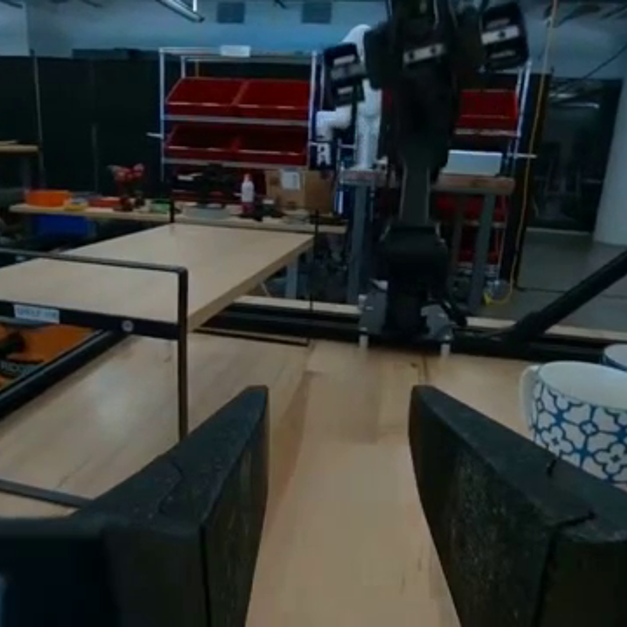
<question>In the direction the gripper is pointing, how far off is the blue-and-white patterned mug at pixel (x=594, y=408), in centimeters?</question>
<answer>The blue-and-white patterned mug at pixel (x=594, y=408) is 22.2 cm ahead.</answer>
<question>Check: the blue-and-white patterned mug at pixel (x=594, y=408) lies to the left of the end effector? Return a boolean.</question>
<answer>false</answer>
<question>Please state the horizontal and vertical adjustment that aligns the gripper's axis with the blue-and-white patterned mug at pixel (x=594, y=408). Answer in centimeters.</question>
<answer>To center the blue-and-white patterned mug at pixel (x=594, y=408) on the tool axis, the gripper moves 17.8 cm to the right and 12.0 cm down.</answer>
